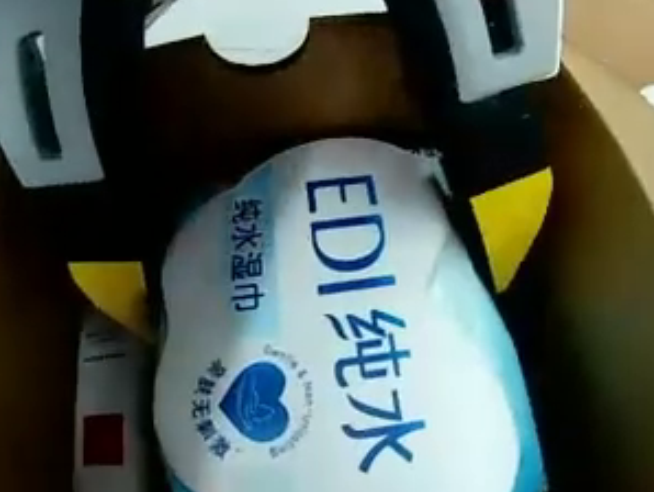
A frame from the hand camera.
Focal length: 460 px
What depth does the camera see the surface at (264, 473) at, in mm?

75 mm

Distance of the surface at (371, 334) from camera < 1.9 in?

no

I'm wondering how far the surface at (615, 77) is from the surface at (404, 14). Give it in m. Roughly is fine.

0.10 m

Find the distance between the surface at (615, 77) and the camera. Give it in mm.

128 mm

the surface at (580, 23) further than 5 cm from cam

yes

